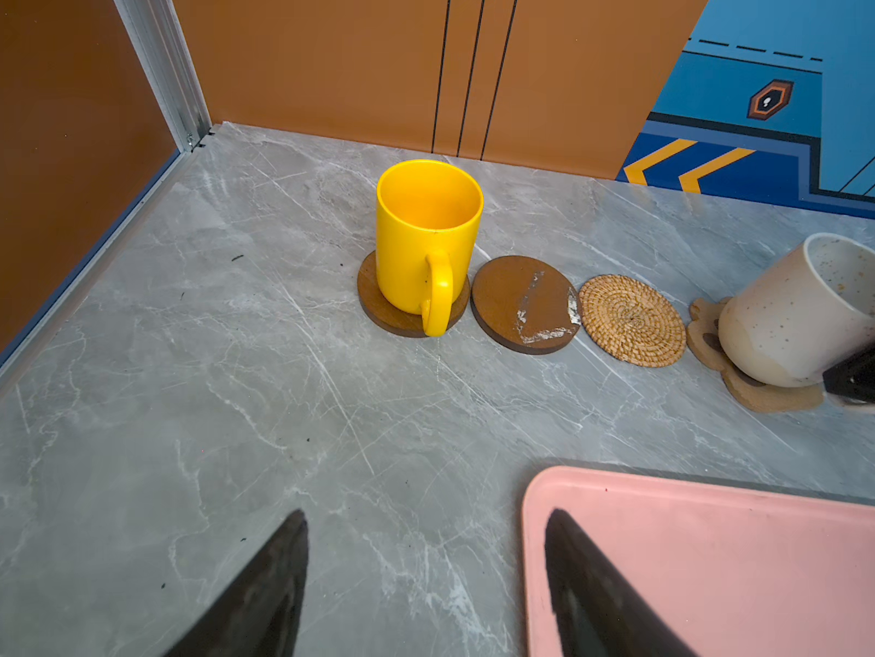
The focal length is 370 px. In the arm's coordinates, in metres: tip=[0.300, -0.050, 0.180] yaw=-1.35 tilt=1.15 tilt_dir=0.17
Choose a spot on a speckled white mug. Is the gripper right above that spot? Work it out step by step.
Speckled white mug: at (801, 312)
Where the gripper would land: (390, 596)
Error right in the image ≈ 0.298 m
Error up in the image ≈ 0.160 m
Image right, in the arm's axes = (cos(yaw), sin(yaw)) = (cos(-1.35), sin(-1.35)) = (0.219, -0.976)
Image up, in the arm's axes = (-sin(yaw), cos(yaw)) = (0.976, 0.219)
Move = error right × image right + error up × image up = 0.298 × (0.219, -0.976) + 0.160 × (0.976, 0.219) = (0.221, -0.256) m
Goal = tip + move = (0.300, -0.050) + (0.221, -0.256) = (0.521, -0.306) m
Distance to move = √(0.221² + (-0.256)²) = 0.338 m
Lined up (within 0.02 m)? 0.338 ≥ 0.02, so no
